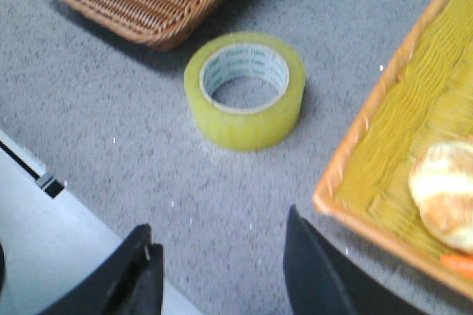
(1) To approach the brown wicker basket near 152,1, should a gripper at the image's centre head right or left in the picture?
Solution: left
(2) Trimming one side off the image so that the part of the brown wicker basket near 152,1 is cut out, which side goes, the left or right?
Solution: left
